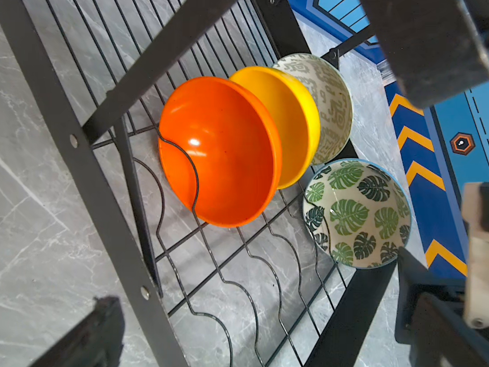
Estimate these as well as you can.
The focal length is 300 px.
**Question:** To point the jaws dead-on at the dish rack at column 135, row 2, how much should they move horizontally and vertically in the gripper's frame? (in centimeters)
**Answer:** The sideways and vertical offset from the gripper's axis to the dish rack at column 135, row 2 is 13.6 cm left and 6.9 cm up.

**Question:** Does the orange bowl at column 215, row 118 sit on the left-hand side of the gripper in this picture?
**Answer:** Yes.

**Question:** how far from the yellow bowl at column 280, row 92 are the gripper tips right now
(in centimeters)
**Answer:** The Euclidean distance from the gripper fingertips to the yellow bowl at column 280, row 92 is 18.3 cm.

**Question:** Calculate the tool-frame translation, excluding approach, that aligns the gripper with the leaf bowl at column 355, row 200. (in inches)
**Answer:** The alignment correction needed for the leaf bowl at column 355, row 200 in the tool frame is 4.2 in right and 5.8 in down.

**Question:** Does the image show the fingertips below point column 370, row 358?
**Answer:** No.

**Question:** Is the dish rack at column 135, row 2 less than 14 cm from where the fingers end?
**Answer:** No.

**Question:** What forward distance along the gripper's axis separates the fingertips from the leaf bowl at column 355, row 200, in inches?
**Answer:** In the gripper's forward direction, the gap from the tips to the leaf bowl at column 355, row 200 measures 9.8 in.

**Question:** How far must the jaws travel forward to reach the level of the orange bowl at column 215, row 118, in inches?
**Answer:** The forward distance from the fingertips along the gripper's axis to the orange bowl at column 215, row 118 is 6.7 in.

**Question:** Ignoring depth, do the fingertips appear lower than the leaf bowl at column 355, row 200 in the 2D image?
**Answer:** Yes.

